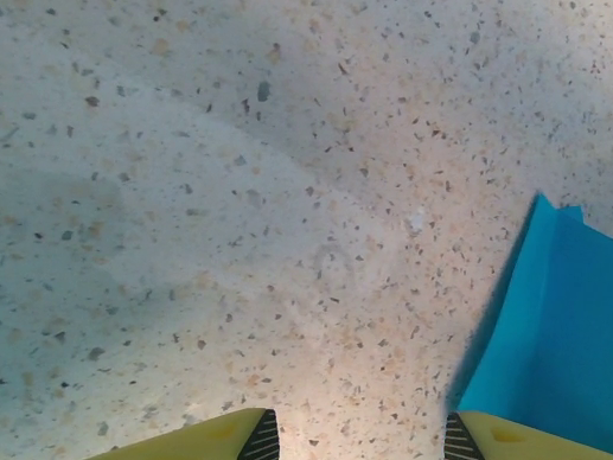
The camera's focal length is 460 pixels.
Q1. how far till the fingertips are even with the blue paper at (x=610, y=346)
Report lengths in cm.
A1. 7.5 centimetres

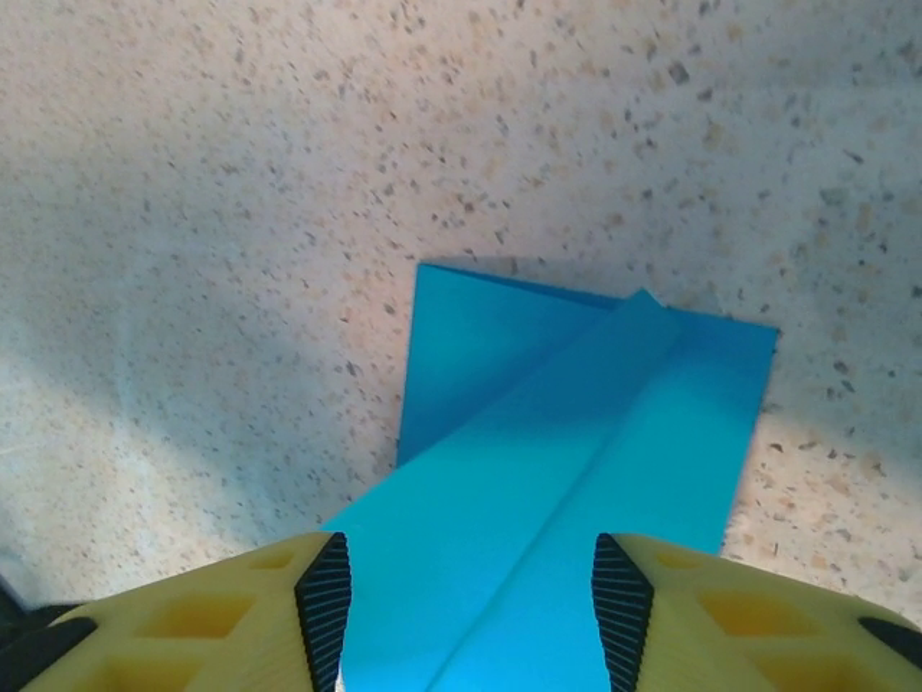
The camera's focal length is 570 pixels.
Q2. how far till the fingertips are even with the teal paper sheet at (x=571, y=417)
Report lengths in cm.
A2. 4.9 centimetres

